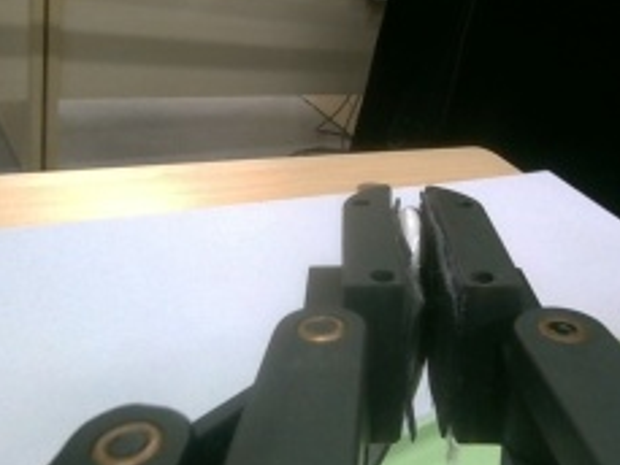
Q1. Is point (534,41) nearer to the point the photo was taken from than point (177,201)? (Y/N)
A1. N.

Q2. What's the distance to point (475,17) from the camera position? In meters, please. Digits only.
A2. 1.35

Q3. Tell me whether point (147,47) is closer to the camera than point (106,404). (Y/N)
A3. N.

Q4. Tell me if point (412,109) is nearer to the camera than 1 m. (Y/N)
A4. N.

